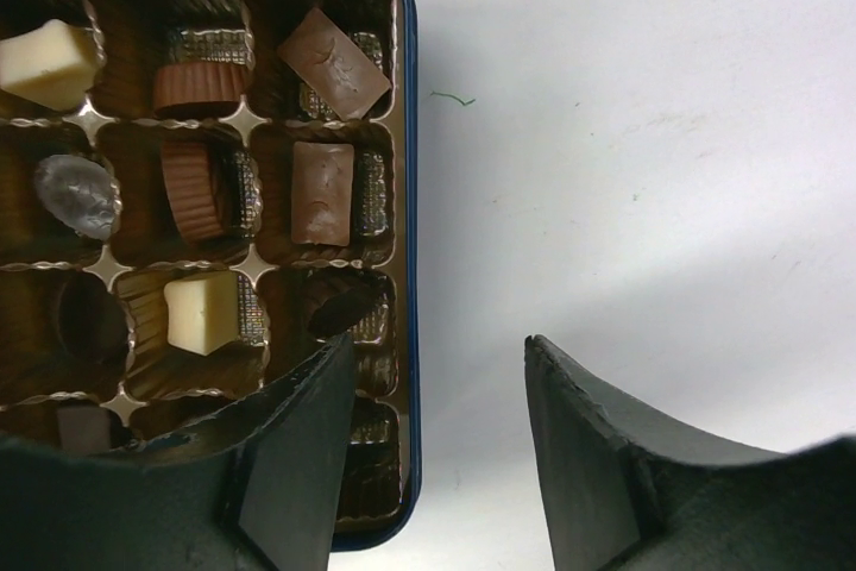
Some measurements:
the chocolate near 329,62 left or right of hand ... left
the white cube near 200,296 left-right relation to gripper ... left
axial distance tip to the white cube near 200,296 (mm) ... 28
